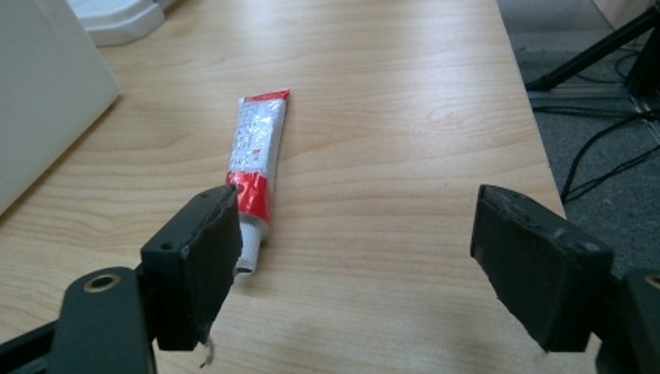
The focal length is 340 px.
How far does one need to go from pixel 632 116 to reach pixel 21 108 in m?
1.439

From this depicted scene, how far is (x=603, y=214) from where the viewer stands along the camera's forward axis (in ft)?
2.835

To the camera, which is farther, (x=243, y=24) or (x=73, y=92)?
(x=243, y=24)

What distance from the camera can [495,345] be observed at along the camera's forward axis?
10.7 centimetres

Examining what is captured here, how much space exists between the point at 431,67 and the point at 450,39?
4.1 cm

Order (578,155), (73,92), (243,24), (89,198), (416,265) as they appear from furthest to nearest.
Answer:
1. (578,155)
2. (243,24)
3. (73,92)
4. (89,198)
5. (416,265)

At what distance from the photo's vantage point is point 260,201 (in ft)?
0.470

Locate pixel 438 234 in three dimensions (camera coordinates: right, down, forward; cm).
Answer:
(4.4, 1.9, 13.7)

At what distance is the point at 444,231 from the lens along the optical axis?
0.451ft

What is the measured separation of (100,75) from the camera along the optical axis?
9.09 inches

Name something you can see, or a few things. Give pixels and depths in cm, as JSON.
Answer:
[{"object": "tube", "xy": [257, 156], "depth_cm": 16.2}]

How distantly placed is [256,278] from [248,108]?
10.7cm

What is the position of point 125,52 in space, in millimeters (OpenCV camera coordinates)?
(-193, -127, 318)

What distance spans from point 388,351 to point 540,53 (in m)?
1.592

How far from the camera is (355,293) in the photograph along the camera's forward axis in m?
0.125

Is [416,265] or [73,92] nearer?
[416,265]

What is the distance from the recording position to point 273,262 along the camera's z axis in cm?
13.9

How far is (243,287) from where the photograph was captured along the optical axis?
0.134m
